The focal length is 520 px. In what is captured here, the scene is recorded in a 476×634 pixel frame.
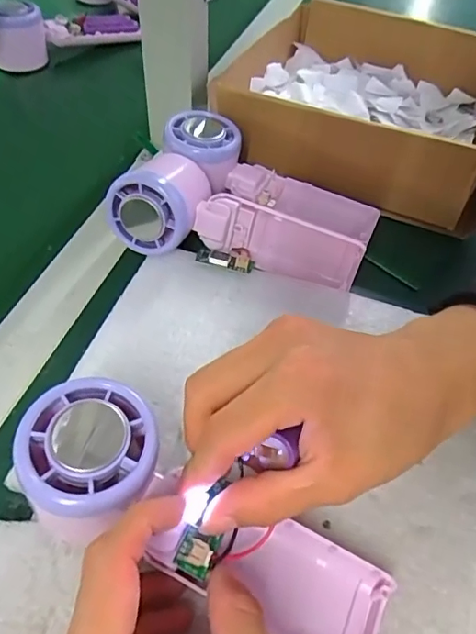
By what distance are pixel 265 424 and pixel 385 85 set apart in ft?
1.36

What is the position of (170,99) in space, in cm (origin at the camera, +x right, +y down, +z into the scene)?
(-5.6, -18.1, 42.4)

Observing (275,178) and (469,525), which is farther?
(275,178)

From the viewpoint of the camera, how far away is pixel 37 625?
0.731ft

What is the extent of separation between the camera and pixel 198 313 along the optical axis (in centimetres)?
32.5

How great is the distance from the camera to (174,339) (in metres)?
0.31

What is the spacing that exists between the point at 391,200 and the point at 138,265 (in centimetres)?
19.5

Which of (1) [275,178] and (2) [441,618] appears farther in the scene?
(1) [275,178]

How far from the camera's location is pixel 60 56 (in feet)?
1.81

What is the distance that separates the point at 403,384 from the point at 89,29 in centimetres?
52.8

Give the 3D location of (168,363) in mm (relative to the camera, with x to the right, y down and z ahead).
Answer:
(-40, 26, 302)

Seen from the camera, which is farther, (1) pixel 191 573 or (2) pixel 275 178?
(2) pixel 275 178

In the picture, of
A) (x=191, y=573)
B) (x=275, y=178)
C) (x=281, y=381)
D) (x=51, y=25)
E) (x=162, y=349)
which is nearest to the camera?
(x=281, y=381)

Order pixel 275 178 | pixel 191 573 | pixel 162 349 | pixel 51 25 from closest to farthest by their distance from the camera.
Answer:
pixel 191 573
pixel 162 349
pixel 275 178
pixel 51 25

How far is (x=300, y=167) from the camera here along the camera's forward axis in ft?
1.32

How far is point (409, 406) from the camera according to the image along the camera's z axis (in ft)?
0.68

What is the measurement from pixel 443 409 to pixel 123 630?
14.4 centimetres

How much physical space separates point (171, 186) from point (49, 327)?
0.379 ft

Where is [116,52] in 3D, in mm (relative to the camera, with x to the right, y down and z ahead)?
(-135, -293, 563)

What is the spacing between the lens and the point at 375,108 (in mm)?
469

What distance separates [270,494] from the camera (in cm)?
20.8

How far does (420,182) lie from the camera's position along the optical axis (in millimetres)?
369
